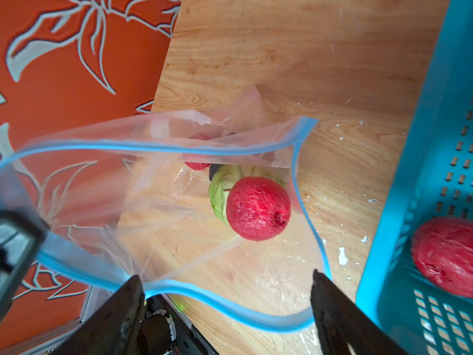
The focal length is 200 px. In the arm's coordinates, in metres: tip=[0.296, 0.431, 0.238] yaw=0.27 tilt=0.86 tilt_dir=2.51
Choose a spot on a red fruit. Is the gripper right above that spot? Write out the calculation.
Red fruit: pixel (258, 208)
Spot straight below the gripper: (321, 232)
Offset right in the image: about -0.028 m
Offset up in the image: about 0.032 m
Image right, in the arm's axes = (cos(yaw), sin(yaw)) = (cos(0.27), sin(0.27)) = (0.964, 0.267)
Image up, in the arm's axes = (-sin(yaw), cos(yaw)) = (-0.267, 0.964)
Move = offset right * image right + offset up * image up = -0.028 * (0.964, 0.267) + 0.032 * (-0.267, 0.964) = (-0.036, 0.023) m
New position = tip + move = (0.296, 0.431) + (-0.036, 0.023) = (0.260, 0.454) m
Distance to move = sqrt((-0.036)^2 + 0.023^2) = 0.043 m
Lined up (within 0.02 m)? 0.043 >= 0.02, so no
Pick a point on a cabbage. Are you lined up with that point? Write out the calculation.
Cabbage: pixel (219, 187)
Spot straight below the gripper: (321, 232)
Offset right in the image: about -0.112 m
Offset up in the image: about 0.056 m
Image right, in the arm's axes = (cos(yaw), sin(yaw)) = (cos(0.27), sin(0.27)) = (0.964, 0.267)
Image up, in the arm's axes = (-sin(yaw), cos(yaw)) = (-0.267, 0.964)
Move = offset right * image right + offset up * image up = -0.112 * (0.964, 0.267) + 0.056 * (-0.267, 0.964) = (-0.123, 0.024) m
New position = tip + move = (0.296, 0.431) + (-0.123, 0.024) = (0.173, 0.455) m
Distance to move = sqrt((-0.123)^2 + 0.024^2) = 0.125 m
Lined up (within 0.02 m)? 0.125 >= 0.02, so no
